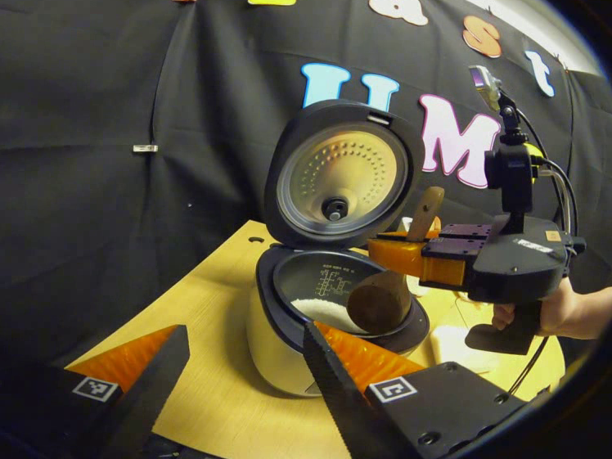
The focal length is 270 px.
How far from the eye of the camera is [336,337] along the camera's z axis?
131mm

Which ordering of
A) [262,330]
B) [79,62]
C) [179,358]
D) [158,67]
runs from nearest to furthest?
[179,358]
[262,330]
[79,62]
[158,67]

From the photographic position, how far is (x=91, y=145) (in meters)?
0.484

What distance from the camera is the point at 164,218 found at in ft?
2.758

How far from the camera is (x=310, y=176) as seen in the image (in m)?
0.349

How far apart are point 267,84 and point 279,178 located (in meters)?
0.599

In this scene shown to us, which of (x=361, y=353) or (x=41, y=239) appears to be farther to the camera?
(x=41, y=239)

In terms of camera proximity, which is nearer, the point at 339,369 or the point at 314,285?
the point at 339,369

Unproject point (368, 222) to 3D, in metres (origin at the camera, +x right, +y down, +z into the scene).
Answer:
(0.103, -0.010, 0.418)

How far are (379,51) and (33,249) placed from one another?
1228mm

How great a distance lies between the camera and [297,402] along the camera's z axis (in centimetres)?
28.6

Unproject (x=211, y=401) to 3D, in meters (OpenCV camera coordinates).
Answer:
(-0.101, 0.256, 0.250)

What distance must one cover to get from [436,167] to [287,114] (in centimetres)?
54.0

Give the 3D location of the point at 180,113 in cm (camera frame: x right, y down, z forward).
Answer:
(-41.5, -45.3, 73.3)

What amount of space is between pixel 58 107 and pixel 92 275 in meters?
0.581

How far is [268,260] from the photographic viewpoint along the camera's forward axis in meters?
0.354

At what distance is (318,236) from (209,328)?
24.4 cm

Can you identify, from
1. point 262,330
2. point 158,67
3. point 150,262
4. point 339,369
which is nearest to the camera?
point 339,369

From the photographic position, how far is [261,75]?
27.71 inches

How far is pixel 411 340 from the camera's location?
263 millimetres

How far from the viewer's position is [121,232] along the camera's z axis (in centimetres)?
71.2

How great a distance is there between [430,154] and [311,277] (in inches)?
26.18

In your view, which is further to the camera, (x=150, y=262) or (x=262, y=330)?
(x=150, y=262)
